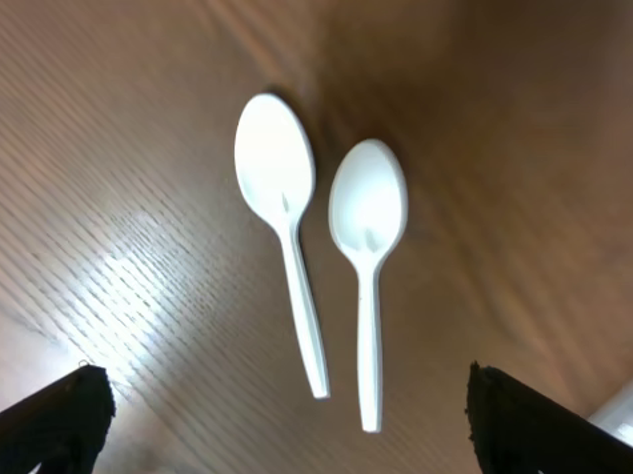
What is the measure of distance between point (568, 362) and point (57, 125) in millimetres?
306

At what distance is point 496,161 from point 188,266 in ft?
0.553

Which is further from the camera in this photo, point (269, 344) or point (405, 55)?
point (269, 344)

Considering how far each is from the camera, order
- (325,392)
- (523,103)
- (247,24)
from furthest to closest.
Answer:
(325,392)
(523,103)
(247,24)

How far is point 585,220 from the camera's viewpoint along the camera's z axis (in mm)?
241

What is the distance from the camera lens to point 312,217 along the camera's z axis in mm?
226

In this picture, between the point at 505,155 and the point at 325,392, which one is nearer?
the point at 505,155

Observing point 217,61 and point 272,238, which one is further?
point 272,238

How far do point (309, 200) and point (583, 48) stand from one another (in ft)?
0.502

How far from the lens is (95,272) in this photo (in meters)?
0.221

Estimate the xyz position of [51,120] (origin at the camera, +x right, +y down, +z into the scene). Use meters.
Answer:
(-0.131, -0.057, 0.203)

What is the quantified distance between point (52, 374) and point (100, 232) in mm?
89

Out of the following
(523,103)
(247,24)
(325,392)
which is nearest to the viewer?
(247,24)

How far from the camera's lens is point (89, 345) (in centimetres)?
22.9

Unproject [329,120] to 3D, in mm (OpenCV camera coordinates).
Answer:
(6, -58, 216)

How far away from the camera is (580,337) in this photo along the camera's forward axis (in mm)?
256

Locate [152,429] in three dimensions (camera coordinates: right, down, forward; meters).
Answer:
(-0.096, 0.112, 0.244)

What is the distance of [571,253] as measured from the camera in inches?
9.61

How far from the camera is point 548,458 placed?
7.0 cm

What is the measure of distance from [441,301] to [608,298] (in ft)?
0.310

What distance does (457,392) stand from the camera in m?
0.257

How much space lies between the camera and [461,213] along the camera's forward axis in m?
0.233

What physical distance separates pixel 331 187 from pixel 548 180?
11.4cm
